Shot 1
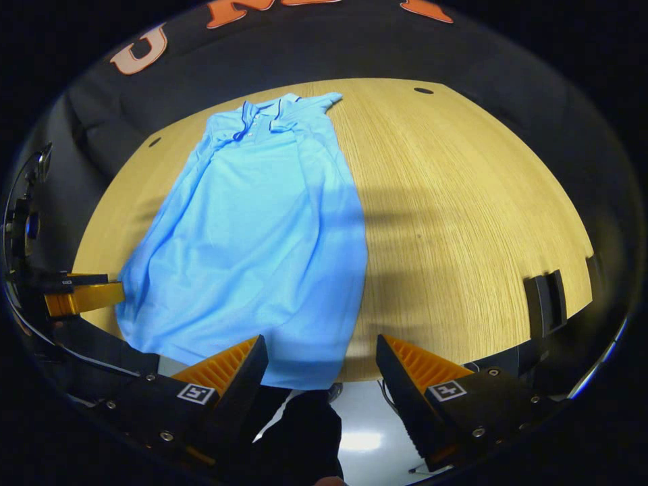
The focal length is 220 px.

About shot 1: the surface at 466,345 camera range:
13.1 centimetres
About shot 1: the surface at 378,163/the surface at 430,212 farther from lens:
the surface at 378,163
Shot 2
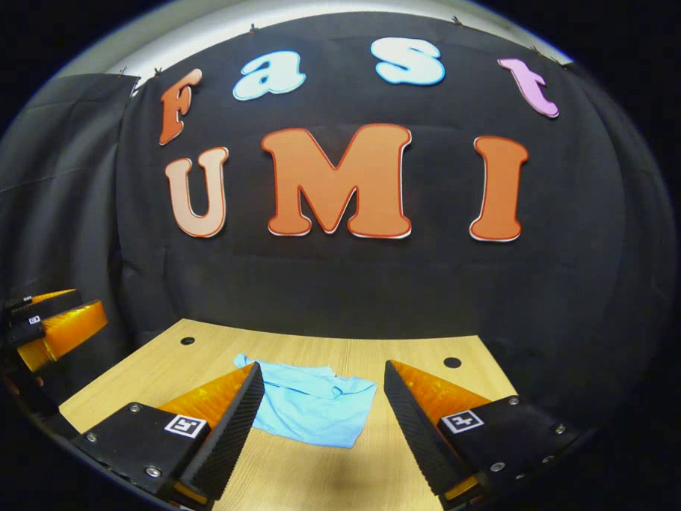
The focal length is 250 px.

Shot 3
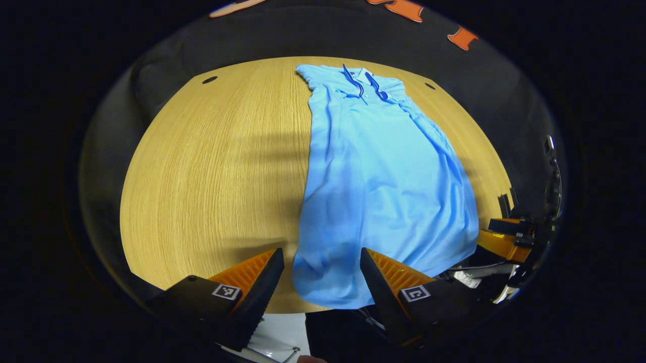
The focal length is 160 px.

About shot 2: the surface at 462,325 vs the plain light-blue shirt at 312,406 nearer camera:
the plain light-blue shirt at 312,406
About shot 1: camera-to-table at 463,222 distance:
18.5 centimetres
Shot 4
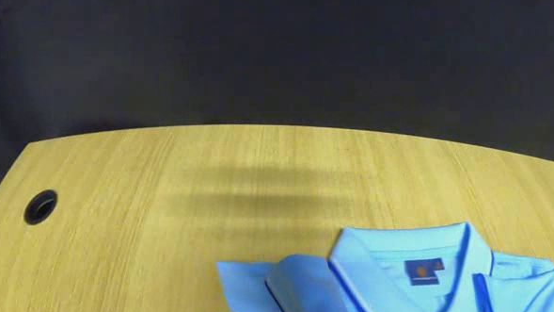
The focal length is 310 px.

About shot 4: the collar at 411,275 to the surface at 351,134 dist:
23.8 centimetres
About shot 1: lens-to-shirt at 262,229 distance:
21.2 centimetres
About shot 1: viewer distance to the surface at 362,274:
16.9 centimetres
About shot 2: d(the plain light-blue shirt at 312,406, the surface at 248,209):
57.1 centimetres
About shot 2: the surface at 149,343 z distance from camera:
56.6 centimetres
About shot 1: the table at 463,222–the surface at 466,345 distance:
13.3 centimetres
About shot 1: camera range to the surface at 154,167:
35.1 centimetres
